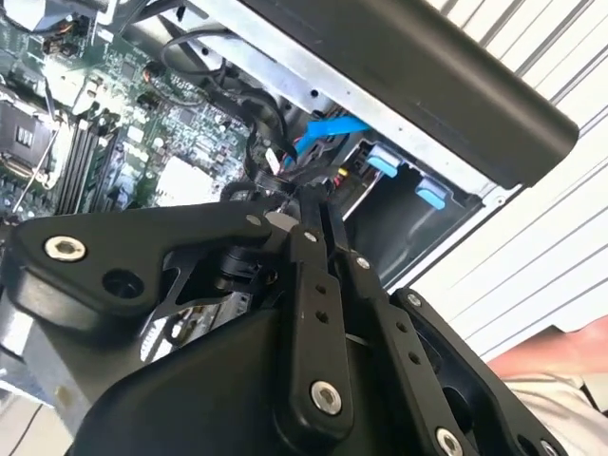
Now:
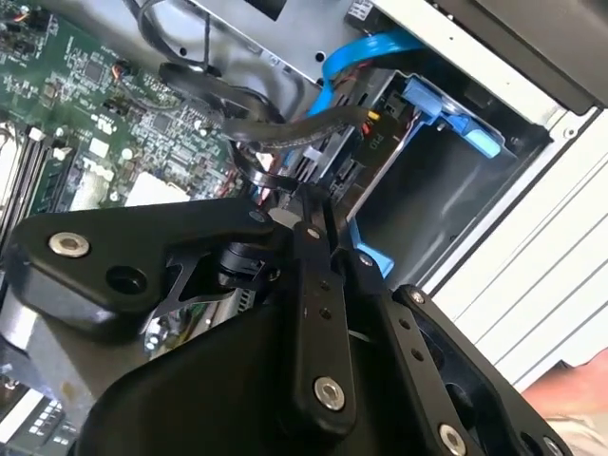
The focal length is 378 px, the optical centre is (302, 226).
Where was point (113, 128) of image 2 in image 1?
[146, 118]
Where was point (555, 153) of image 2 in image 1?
[487, 214]
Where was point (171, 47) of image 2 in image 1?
[194, 49]
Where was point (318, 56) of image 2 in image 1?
[313, 92]
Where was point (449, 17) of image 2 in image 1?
[400, 114]
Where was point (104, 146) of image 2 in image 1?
[139, 133]
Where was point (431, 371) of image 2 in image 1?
on the gripper
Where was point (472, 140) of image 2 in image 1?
[422, 196]
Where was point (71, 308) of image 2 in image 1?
moved
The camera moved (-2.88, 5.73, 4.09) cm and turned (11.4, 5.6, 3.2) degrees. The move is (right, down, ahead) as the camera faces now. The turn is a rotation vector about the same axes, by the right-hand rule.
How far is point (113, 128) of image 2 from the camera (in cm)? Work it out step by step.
Match in image 1: (146, 118)
Lens distortion: small
Corrected for the turn = (146, 118) rotated by (-11.4, -5.6, -3.2) degrees = (103, 203)
Shift in y = 203 - 128 = 75 px
Pixels from centre = 203 - 226 = -23 px
Depth = (focal length · move down - pixels from centre · move ahead) / shift = (378 · 5.73 - (-23) · 4.09) / 75 = (2165.94 - (-94.07)) / 75 = 2260.01 / 75 = 30.1 cm
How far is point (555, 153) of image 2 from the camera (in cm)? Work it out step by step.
Match in image 1: (487, 214)
Lens distortion: small
Corrected for the turn = (487, 214) rotated by (-11.4, -5.6, -3.2) degrees = (446, 280)
Shift in y = 280 - 153 = 127 px
Pixels from centre = 280 - 226 = 54 px
Depth = (focal length · move down - pixels from centre · move ahead) / shift = (378 · 5.73 - 54 · 4.09) / 127 = (2165.94 - 220.86) / 127 = 1945.08 / 127 = 15.3 cm
